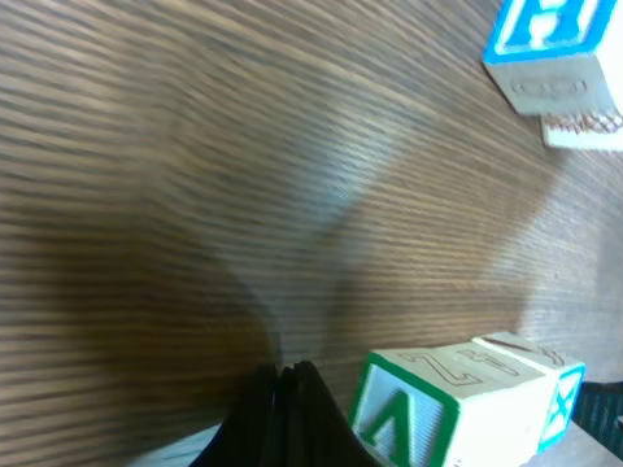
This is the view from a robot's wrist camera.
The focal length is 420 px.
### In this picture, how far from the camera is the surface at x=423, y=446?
It's about 0.104 metres away.

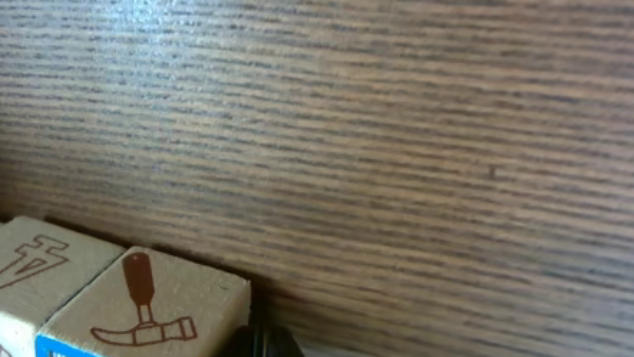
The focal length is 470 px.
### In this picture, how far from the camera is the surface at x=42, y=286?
It's about 0.087 metres away.

